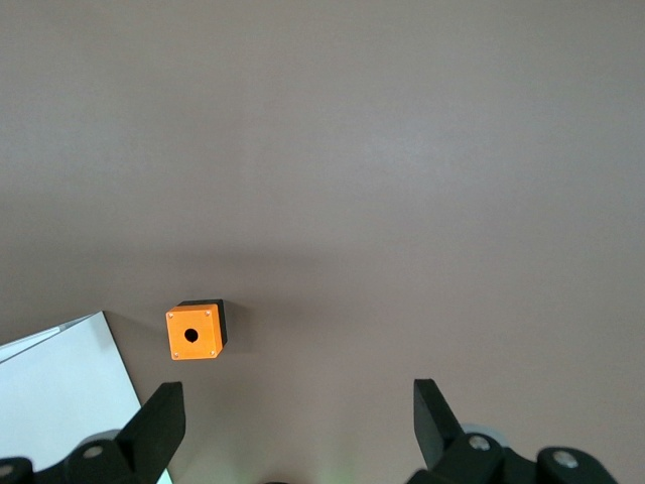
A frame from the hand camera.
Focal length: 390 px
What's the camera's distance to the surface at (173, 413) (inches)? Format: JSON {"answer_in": 5.6}
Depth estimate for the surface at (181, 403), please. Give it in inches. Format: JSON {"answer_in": 6.1}
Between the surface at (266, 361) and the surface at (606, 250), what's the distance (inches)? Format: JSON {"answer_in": 22.9}
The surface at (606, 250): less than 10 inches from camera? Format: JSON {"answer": false}
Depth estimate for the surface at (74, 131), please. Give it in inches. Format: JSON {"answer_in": 24.6}
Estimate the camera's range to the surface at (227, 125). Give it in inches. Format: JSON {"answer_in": 24.2}
